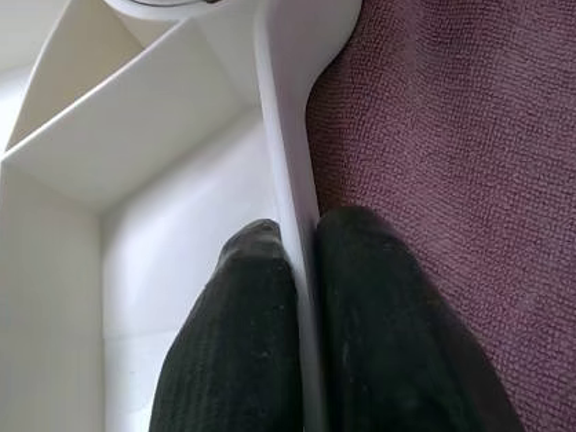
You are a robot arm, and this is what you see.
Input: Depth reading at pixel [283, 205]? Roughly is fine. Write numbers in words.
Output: Eight centimetres
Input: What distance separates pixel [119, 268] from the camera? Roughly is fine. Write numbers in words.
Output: Fourteen centimetres
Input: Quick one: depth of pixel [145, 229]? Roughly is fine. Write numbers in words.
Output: Fourteen centimetres
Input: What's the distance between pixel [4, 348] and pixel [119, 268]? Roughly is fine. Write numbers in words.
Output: Four centimetres
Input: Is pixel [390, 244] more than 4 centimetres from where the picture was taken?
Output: Yes
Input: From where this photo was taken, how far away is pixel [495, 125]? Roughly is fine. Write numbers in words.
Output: Twelve centimetres
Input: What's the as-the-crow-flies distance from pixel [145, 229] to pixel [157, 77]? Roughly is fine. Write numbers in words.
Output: Four centimetres
